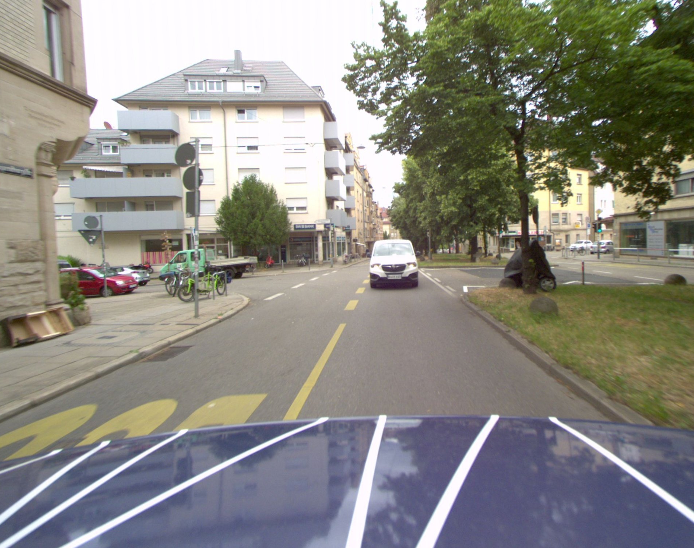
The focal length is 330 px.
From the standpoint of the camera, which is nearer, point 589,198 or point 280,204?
point 280,204

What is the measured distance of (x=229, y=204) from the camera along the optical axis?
2721 cm

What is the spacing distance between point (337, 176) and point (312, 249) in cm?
956

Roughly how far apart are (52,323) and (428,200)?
2044cm

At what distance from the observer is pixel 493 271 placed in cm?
1732

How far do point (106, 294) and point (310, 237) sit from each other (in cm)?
2127

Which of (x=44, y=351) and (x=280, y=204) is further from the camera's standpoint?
(x=280, y=204)

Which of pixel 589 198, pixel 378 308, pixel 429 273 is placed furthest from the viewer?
pixel 589 198

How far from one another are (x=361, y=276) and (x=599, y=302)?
1264 centimetres

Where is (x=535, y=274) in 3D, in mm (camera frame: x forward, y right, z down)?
(8405, 5094, 8)

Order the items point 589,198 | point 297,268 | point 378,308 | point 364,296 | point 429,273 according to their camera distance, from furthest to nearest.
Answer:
1. point 589,198
2. point 297,268
3. point 429,273
4. point 364,296
5. point 378,308

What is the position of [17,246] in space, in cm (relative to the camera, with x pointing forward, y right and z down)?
(649, -569, -52)

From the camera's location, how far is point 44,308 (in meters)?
7.07

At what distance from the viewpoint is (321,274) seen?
23147mm

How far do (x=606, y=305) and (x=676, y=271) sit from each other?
13.5 m

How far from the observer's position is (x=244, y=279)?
22646 millimetres

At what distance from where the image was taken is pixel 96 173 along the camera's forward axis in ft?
104

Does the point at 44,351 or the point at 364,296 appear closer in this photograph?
the point at 44,351

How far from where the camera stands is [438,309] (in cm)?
826

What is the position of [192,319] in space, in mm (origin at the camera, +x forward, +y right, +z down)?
(8199, -3478, 1012)

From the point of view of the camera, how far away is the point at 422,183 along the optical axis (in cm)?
2727

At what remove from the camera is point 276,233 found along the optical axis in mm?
27506

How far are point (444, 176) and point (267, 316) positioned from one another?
1830 cm
